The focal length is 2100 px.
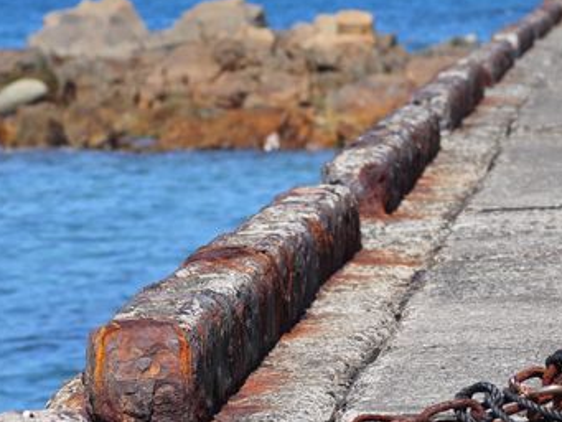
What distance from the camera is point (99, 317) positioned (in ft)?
55.9

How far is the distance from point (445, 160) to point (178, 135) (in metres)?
19.7

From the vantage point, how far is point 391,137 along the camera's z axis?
843 cm

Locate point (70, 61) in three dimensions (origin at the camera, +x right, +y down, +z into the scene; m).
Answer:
(-4.17, -2.95, 41.37)

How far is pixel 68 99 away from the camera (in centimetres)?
3373

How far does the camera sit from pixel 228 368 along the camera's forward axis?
15.7 ft

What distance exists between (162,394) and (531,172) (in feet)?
16.7

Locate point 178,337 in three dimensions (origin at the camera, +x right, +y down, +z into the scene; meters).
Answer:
(-0.22, 0.27, 4.43)

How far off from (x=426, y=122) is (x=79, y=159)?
20232mm

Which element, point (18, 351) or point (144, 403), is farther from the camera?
point (18, 351)

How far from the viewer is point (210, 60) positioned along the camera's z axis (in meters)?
34.4

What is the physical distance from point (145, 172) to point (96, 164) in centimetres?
134

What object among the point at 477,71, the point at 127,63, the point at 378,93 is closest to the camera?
the point at 477,71

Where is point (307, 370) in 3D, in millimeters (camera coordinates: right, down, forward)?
(64, 385, 5087)

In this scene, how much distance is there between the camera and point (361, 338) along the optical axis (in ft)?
18.0

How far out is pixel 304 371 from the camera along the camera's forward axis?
16.6 ft

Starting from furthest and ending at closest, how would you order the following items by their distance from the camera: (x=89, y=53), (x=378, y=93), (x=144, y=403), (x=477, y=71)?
(x=89, y=53)
(x=378, y=93)
(x=477, y=71)
(x=144, y=403)

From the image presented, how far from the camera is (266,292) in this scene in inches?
205

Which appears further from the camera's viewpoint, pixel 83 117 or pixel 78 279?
pixel 83 117

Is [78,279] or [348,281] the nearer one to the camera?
[348,281]

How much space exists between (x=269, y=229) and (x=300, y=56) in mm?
30728

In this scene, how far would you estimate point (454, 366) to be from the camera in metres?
5.12

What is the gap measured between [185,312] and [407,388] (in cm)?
66
